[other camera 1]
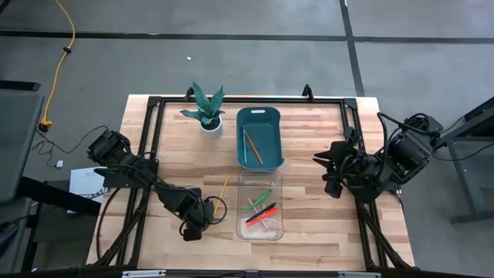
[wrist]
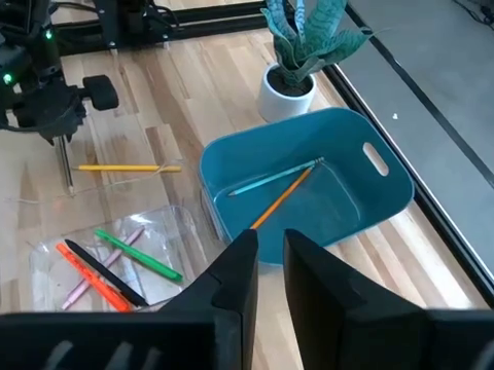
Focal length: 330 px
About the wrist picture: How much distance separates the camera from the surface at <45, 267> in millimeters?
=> around 447 mm
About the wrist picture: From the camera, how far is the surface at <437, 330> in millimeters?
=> around 36 mm
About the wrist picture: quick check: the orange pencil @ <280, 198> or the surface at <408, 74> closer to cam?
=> the orange pencil @ <280, 198>
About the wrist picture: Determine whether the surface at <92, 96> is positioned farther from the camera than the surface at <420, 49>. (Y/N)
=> N
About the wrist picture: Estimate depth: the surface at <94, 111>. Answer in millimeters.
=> around 594 mm
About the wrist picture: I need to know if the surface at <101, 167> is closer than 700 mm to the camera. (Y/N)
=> Y
